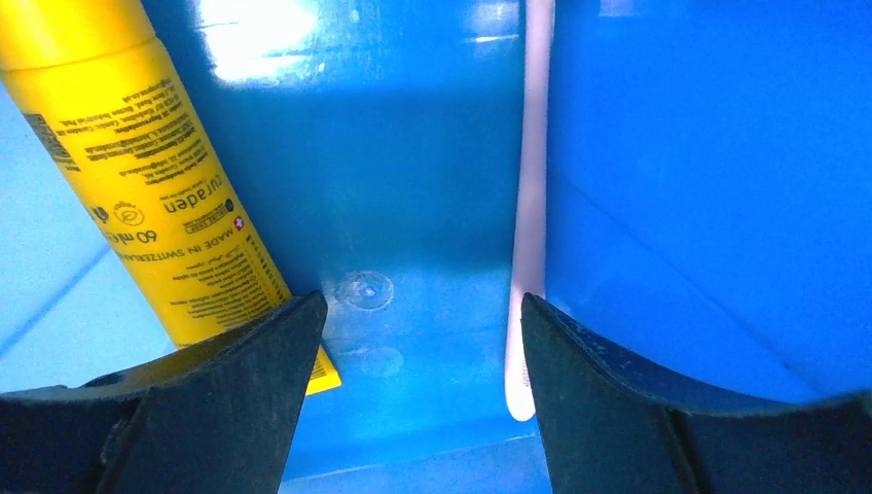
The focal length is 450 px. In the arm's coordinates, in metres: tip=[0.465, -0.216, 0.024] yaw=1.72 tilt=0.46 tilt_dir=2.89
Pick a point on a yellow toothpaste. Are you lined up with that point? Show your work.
Yellow toothpaste: pixel (154, 175)
Where the gripper would land: (413, 292)
Gap right in the image ≈ -0.064 m
Gap up in the image ≈ 0.051 m
Image right, in the arm's axes = (cos(yaw), sin(yaw)) = (cos(1.72), sin(1.72)) = (-0.149, 0.989)
Image up, in the arm's axes = (-sin(yaw), cos(yaw)) = (-0.989, -0.149)
Move = gap right × image right + gap up × image up = -0.064 × (-0.149, 0.989) + 0.051 × (-0.989, -0.149) = (-0.041, -0.071) m
New position = tip + move = (0.465, -0.216) + (-0.041, -0.071) = (0.424, -0.287) m
Distance to move = √((-0.041)² + (-0.071)²) = 0.082 m
Lined up (within 0.02 m)? 0.082 ≥ 0.02, so no
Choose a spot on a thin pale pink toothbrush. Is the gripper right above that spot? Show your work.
Thin pale pink toothbrush: pixel (530, 206)
Where the gripper would land: (413, 292)
Gap right in the image ≈ 0.037 m
Gap up in the image ≈ 0.031 m
Image right, in the arm's axes = (cos(yaw), sin(yaw)) = (cos(1.72), sin(1.72)) = (-0.149, 0.989)
Image up, in the arm's axes = (-sin(yaw), cos(yaw)) = (-0.989, -0.149)
Move = gap right × image right + gap up × image up = 0.037 × (-0.149, 0.989) + 0.031 × (-0.989, -0.149) = (-0.036, 0.032) m
New position = tip + move = (0.465, -0.216) + (-0.036, 0.032) = (0.429, -0.184) m
Distance to move = √((-0.036)² + 0.032²) = 0.048 m
Lined up (within 0.02 m)? 0.048 ≥ 0.02, so no
